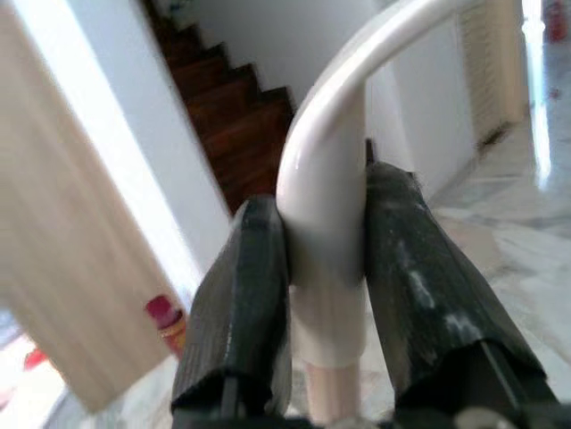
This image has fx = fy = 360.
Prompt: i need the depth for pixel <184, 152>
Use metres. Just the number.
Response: 0.89

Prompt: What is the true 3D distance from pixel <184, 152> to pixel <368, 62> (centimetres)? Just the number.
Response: 88

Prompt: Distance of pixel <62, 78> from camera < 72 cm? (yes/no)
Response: No.

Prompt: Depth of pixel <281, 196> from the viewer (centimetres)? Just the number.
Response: 8

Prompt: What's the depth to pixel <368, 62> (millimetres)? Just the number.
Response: 62

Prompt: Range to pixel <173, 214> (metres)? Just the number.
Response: 0.89

